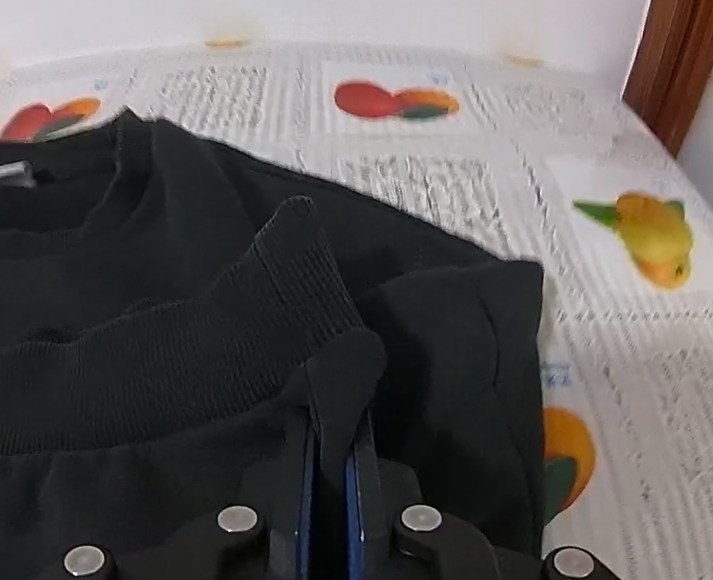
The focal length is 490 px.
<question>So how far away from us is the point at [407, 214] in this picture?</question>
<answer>around 234 millimetres</answer>
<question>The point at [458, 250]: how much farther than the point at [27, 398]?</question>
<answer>around 73 millimetres</answer>
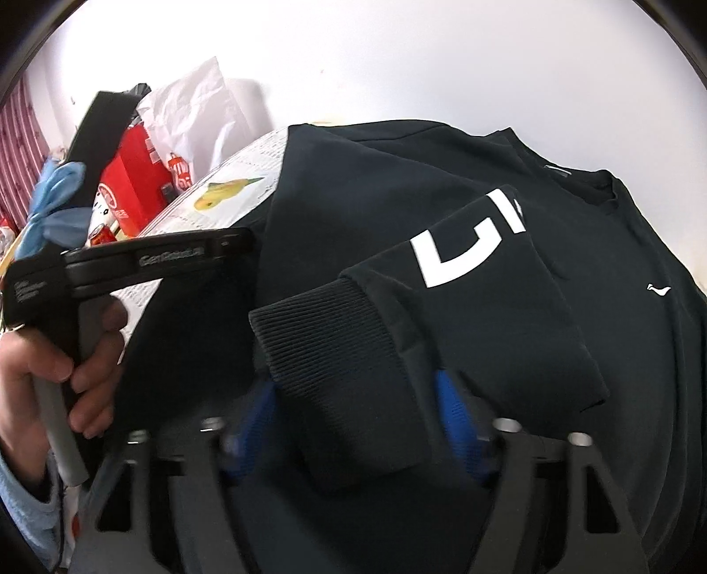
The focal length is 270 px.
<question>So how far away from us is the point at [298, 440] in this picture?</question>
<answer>around 105 millimetres</answer>
